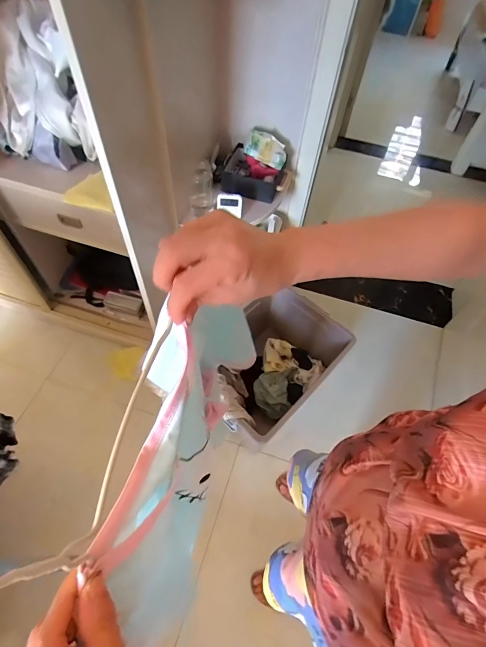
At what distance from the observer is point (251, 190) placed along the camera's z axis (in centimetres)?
107.0

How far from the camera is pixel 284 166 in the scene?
3.566ft

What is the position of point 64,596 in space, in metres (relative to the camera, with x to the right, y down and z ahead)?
(-0.107, 0.163, 0.205)

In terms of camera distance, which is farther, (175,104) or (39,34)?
(175,104)

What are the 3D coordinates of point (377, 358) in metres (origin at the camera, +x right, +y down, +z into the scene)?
(0.563, 0.145, 1.439)

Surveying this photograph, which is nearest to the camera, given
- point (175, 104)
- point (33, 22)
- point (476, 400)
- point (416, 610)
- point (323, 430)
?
point (416, 610)

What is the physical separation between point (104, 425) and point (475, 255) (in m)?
1.442

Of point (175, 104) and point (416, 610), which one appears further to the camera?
point (175, 104)

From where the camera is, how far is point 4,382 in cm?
129.8

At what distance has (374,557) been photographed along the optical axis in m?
0.315

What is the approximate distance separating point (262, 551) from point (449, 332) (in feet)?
3.595

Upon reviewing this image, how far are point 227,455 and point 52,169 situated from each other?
1.064 meters

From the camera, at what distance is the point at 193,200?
3.333 feet

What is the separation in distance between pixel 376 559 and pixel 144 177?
2.895 feet

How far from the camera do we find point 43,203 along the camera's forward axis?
0.951 m

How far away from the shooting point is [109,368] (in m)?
1.453

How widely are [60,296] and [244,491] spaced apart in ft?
3.378

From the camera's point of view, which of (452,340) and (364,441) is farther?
(452,340)

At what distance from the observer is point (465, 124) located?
220.2cm

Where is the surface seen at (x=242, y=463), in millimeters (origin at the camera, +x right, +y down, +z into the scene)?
(-3, 505, 1239)

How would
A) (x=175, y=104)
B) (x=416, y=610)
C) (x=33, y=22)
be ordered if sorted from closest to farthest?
(x=416, y=610)
(x=33, y=22)
(x=175, y=104)

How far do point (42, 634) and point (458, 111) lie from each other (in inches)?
109.23

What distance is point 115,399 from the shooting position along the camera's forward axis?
57.26 inches
